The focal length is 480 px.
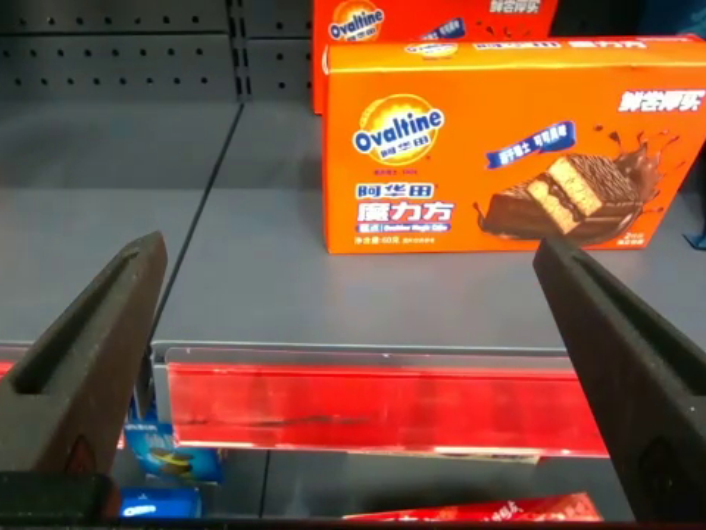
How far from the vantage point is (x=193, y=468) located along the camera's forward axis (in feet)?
1.90

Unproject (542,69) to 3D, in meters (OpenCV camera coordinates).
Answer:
(0.085, -0.089, 0.223)

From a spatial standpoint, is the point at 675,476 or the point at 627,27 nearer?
the point at 675,476

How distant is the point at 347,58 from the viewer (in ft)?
0.74

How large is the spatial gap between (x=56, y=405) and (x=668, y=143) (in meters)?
0.28

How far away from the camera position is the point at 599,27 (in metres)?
0.44

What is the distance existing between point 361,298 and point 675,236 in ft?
0.66

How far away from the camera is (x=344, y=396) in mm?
223

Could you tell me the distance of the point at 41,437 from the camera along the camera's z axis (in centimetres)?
6.4

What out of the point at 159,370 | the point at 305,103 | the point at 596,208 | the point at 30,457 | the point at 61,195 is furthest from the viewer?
the point at 305,103

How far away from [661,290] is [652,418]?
0.708ft

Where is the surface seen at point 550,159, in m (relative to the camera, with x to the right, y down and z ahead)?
(0.100, -0.054, 0.250)

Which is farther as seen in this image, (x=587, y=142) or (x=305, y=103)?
(x=305, y=103)

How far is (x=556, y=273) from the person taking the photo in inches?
4.61

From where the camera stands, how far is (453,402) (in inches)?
8.83

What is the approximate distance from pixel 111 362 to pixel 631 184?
0.869 feet

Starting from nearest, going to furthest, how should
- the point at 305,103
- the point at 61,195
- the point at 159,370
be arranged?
1. the point at 159,370
2. the point at 61,195
3. the point at 305,103

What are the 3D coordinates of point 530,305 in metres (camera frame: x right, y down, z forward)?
(0.089, 0.021, 0.250)

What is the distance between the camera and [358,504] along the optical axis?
60.3cm

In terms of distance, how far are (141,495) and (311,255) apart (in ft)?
1.16

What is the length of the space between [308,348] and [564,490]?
56.1 centimetres

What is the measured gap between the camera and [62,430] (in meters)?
0.07

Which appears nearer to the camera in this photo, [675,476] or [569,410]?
[675,476]
